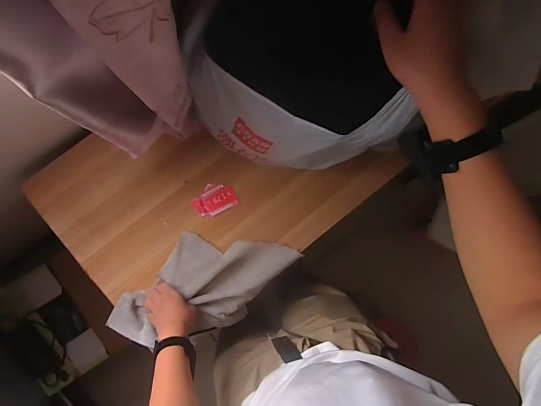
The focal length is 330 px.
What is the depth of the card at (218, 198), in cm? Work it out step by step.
Endpoints: (194, 209), (232, 189)
True size ≈ 9.8 cm
Size in pixels = √((232 - 194)² + (209 - 189)²) = 43 px
Depth = focal length · true size / size in pixels = 330 · 9.8 / 43 = 75.2 cm
